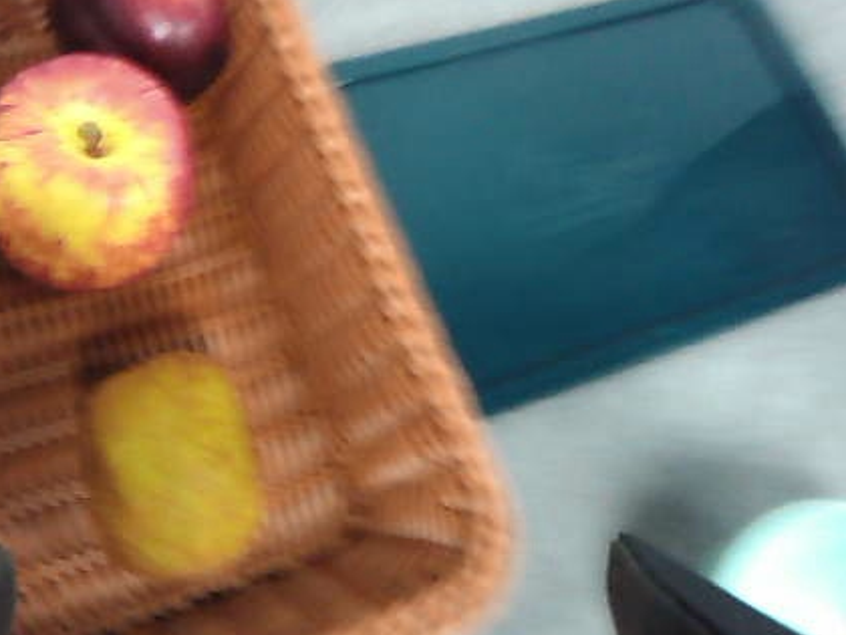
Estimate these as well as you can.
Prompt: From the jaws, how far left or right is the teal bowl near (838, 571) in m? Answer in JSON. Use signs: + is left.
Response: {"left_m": -0.205}

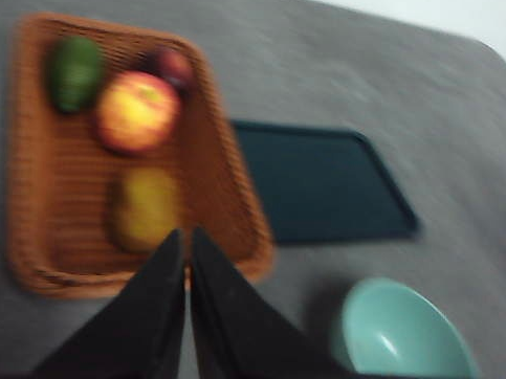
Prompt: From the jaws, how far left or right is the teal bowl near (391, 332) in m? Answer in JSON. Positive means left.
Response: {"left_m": -0.176}

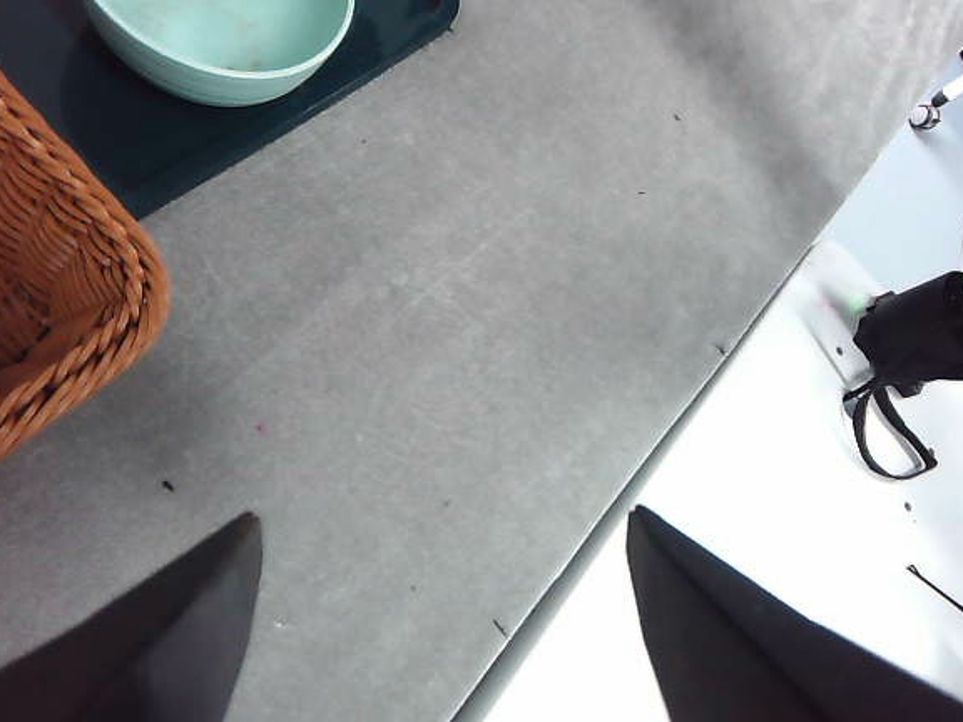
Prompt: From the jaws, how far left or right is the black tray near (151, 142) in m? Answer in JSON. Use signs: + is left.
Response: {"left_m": 0.135}

